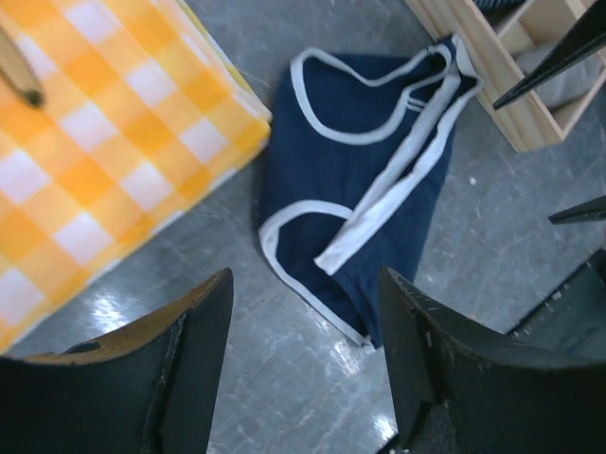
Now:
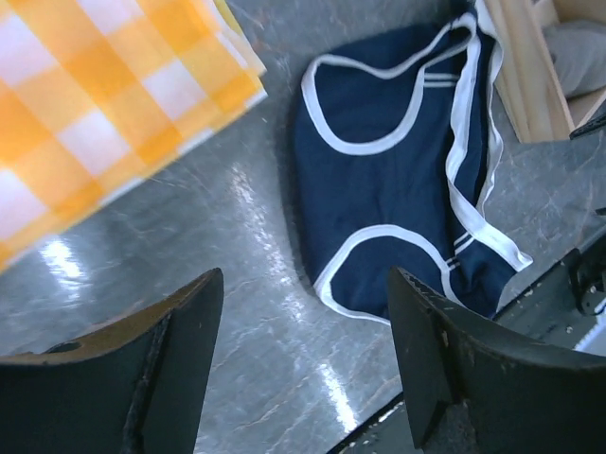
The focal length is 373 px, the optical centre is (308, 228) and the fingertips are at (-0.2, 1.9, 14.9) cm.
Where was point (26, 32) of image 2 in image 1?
[98, 113]
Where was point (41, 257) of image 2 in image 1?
[109, 280]
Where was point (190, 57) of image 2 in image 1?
[214, 114]
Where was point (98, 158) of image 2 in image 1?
[149, 197]
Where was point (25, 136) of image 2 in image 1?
[96, 186]
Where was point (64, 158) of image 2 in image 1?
[125, 199]
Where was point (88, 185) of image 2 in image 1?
[142, 219]
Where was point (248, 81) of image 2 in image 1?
[259, 127]
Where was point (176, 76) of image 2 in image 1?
[204, 130]
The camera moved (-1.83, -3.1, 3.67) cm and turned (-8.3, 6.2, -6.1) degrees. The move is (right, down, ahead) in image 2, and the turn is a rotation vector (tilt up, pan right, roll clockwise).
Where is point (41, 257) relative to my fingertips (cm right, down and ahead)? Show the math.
In image 1: (109, 280)
Lens distortion: small
Without the rotation = (109, 280) rotated by (8.3, -6.2, 6.1) degrees = (53, 202)
Shift in y = 202 - 257 = -55 px
Pixels from centre = 202 - 228 = -26 px
Depth = (focal length * move down - pixels from centre * move ahead) / shift = (373 * (-3.1) - (-26) * 3.67) / (-55) = (-1156.3 - (-95.42)) / (-55) = -1060.88 / (-55) = 19.3 cm
Right of the camera ≈ -14.0 cm
Down from the camera ≈ 1.5 cm
Offset = (right, down, depth) - fingertips = (-14.0, 1.5, 19.3) - (-0.2, 1.9, 14.9) = (-13.8, -0.4, 4.4) cm
Would the fingertips close on that exact spot? no
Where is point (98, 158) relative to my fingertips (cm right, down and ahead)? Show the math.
In image 1: (149, 197)
Lens distortion: small
Without the rotation = (149, 197) rotated by (8.3, -6.2, 6.1) degrees = (101, 118)
Shift in y = 118 - 158 = -40 px
Pixels from centre = 118 - 228 = -110 px
Depth = (focal length * move down - pixels from centre * move ahead) / shift = (373 * (-3.1) - (-110) * 3.67) / (-40) = (-1156.3 - (-403.7)) / (-40) = -752.6 / (-40) = 18.8 cm
Right of the camera ≈ -10.7 cm
Down from the camera ≈ -3.6 cm
Offset = (right, down, depth) - fingertips = (-10.7, -3.6, 18.8) - (-0.2, 1.9, 14.9) = (-10.5, -5.5, 3.9) cm
Would the fingertips close on that exact spot? no
